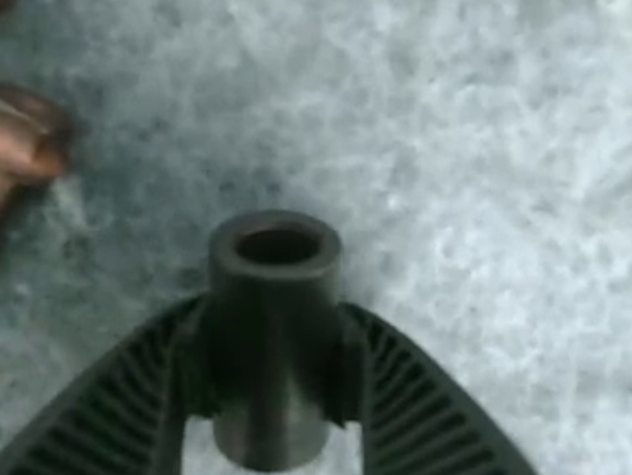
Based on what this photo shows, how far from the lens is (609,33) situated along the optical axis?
11.4cm

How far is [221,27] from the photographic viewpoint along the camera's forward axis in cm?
12.1

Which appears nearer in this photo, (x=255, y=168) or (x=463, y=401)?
(x=463, y=401)

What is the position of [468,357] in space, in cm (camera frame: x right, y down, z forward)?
(2.4, 1.9, 12.3)

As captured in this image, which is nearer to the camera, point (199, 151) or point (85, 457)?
point (85, 457)

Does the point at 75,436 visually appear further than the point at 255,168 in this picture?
No

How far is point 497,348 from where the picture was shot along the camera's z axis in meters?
0.12

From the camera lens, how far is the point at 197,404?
110mm

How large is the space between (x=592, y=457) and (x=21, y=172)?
0.10 metres

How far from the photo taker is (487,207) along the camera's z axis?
0.12 metres

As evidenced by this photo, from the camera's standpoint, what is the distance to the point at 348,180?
0.400ft

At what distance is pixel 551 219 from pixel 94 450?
0.241 feet

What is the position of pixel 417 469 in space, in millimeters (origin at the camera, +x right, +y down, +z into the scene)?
(12, 27, 91)

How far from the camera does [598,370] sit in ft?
0.40

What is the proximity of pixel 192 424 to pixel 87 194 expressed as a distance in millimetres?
42

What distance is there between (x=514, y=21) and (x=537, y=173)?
0.02 m

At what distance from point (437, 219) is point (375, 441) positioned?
0.04 metres

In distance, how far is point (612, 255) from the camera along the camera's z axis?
11.9cm

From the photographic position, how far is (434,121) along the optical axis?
0.391ft

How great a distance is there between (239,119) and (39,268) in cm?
4.3

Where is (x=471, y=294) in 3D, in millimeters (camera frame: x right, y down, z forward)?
(25, 9, 122)
